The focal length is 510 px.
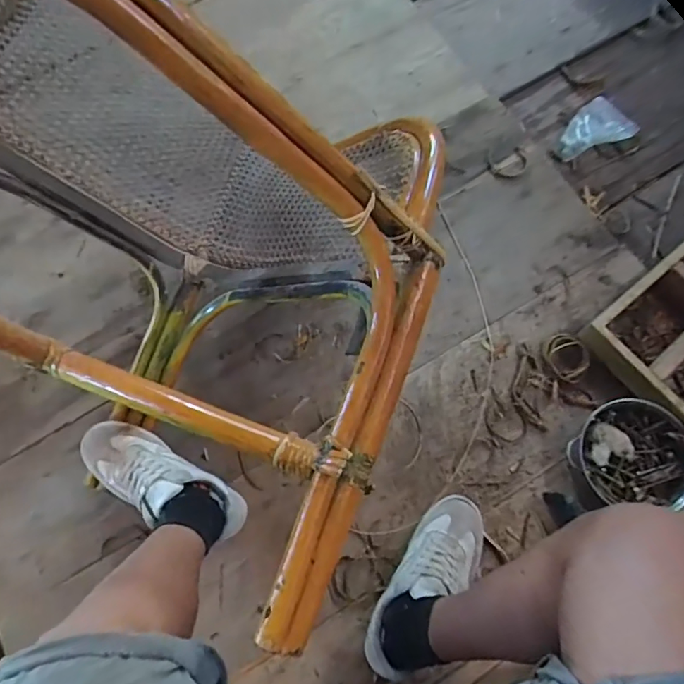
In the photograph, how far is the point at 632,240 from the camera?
93.7 cm

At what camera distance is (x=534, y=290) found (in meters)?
0.90

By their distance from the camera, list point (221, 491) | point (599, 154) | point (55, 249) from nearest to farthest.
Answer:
point (221, 491) → point (55, 249) → point (599, 154)

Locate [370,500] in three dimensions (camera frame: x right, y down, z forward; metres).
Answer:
(0.045, 0.250, 0.800)

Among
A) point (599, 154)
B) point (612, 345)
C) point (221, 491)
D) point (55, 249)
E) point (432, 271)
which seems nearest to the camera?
point (432, 271)

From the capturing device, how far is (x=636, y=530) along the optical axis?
1.369 feet

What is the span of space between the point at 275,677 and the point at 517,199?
889mm

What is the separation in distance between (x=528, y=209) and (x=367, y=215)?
2.027ft

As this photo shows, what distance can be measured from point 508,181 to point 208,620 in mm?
898

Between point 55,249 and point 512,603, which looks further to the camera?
point 55,249

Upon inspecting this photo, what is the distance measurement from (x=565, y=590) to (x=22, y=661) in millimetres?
437

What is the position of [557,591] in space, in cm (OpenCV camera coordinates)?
(19.7, 22.8, 46.3)

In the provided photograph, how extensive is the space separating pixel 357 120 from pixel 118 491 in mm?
766

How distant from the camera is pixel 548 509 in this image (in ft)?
2.57

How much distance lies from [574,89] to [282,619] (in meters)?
1.11

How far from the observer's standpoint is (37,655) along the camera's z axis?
0.35 m

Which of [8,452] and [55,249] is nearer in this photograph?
[8,452]

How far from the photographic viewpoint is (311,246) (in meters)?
0.70

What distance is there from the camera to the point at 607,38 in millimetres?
1074

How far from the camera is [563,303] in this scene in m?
0.89

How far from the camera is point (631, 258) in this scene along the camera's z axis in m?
0.91

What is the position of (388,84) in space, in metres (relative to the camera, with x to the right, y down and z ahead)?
(0.091, -0.508, 0.998)
